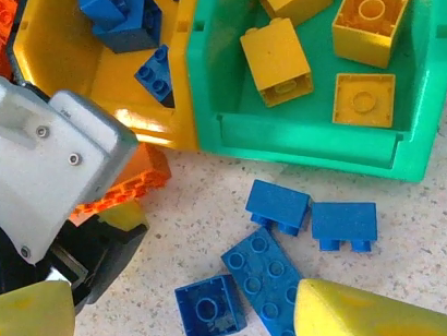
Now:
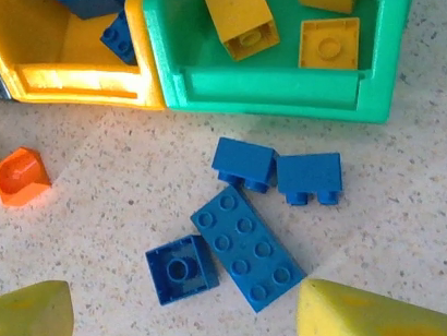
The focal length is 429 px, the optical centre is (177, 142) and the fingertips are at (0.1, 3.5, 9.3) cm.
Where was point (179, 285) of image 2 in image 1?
[207, 325]
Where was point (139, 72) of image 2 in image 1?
[174, 115]
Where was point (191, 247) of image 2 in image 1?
[221, 287]
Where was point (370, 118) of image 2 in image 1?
[405, 177]
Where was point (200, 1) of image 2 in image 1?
[237, 48]
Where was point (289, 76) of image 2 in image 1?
[325, 131]
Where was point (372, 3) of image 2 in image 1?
[408, 60]
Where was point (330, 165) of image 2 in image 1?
[366, 214]
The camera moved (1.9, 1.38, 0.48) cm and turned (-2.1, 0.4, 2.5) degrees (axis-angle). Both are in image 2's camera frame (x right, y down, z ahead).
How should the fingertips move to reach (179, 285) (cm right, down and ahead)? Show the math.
Match in image 1: (207, 325)
Lens distortion: small
Without the rotation = (207, 325) rotated by (2.1, -0.4, -2.5) degrees = (211, 305)
Parallax in x = 211 - 179 = 32 px
Pixels from centre = 211 - 177 = 34 px
Depth = (focal length · move right - pixels from centre · move ahead) / parallax = (429 · 1.9 - 34 · 0.48) / 32 = (815.1 - 16.32) / 32 = 798.78 / 32 = 25.0 cm
Right of the camera = (x - centre x) · depth / focal length = (179 - 177) · 25.0 / 429 = 0.1 cm
Down from the camera = (y - centre y) · depth / focal length = (285 - 142) · 25.0 / 429 = 8.3 cm
Offset = (right, down, depth) - fingertips = (0.1, 8.3, 25.0) - (0.1, 3.5, 9.3) = (0.0, 4.8, 15.7) cm
Is that point where the fingertips would close? no
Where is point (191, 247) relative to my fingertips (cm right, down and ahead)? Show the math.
Match in image 1: (221, 287)
Lens distortion: small
Without the rotation = (221, 287) rotated by (2.1, -0.4, -2.5) degrees = (223, 268)
Parallax in x = 223 - 191 = 32 px
Pixels from centre = 223 - 177 = 46 px
Depth = (focal length · move right - pixels from centre · move ahead) / parallax = (429 · 1.9 - 46 · 0.48) / 32 = (815.1 - 22.08) / 32 = 793.02 / 32 = 24.8 cm
Right of the camera = (x - centre x) · depth / focal length = (191 - 177) · 24.8 / 429 = 0.8 cm
Down from the camera = (y - centre y) · depth / focal length = (247 - 142) · 24.8 / 429 = 6.1 cm
Offset = (right, down, depth) - fingertips = (0.8, 6.1, 24.8) - (0.1, 3.5, 9.3) = (0.7, 2.6, 15.5) cm
Is that point where the fingertips would close? no
